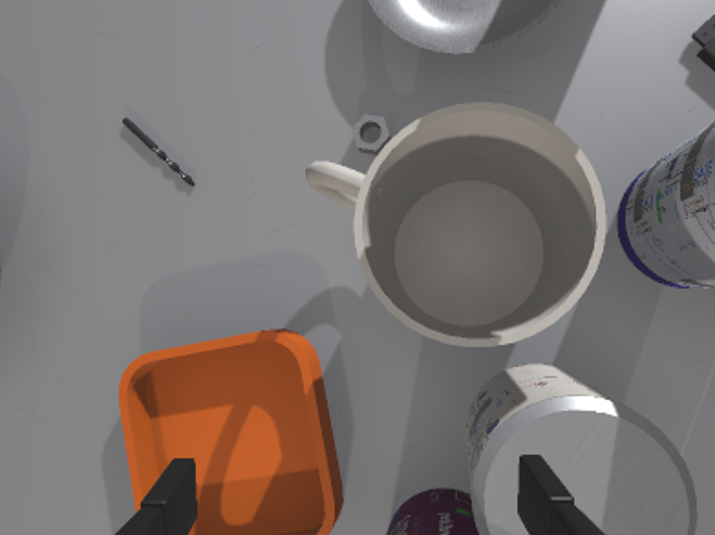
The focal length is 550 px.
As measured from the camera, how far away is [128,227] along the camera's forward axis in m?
0.341

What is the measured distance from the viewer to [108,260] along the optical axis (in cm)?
34.2

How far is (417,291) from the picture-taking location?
303 mm

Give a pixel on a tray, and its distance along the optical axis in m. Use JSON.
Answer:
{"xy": [238, 442], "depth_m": 0.316}

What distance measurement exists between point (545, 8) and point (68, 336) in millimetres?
334

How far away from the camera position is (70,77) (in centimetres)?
35.5

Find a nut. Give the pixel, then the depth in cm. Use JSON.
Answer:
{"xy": [364, 126], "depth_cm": 31.3}

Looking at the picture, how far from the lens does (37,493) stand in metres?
0.340

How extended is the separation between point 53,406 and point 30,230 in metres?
0.113

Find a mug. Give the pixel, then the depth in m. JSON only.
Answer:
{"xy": [474, 223], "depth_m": 0.301}

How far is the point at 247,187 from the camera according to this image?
329mm

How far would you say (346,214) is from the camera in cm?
31.7

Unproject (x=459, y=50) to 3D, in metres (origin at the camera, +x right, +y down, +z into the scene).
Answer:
(0.053, -0.112, 0.287)

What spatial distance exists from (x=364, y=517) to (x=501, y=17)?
288mm

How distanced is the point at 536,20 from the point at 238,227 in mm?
196

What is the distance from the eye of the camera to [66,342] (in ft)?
1.126

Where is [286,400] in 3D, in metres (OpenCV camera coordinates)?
(-0.041, 0.077, 0.313)

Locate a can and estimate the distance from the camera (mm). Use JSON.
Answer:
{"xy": [589, 462], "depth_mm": 184}
